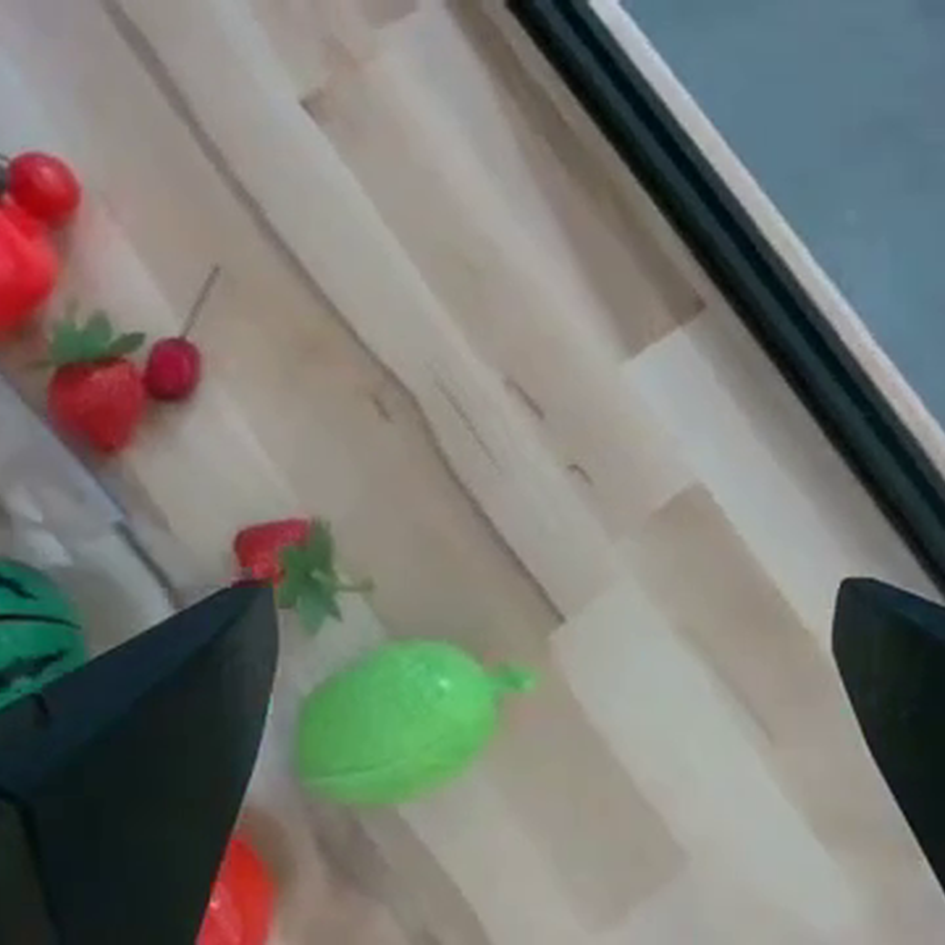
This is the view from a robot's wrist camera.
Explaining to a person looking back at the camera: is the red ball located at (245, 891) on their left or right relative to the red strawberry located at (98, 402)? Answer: left
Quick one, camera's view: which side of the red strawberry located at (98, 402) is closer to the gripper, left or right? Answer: right
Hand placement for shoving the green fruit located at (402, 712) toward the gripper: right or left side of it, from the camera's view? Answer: left
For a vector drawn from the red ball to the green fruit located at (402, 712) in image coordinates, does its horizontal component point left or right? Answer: right
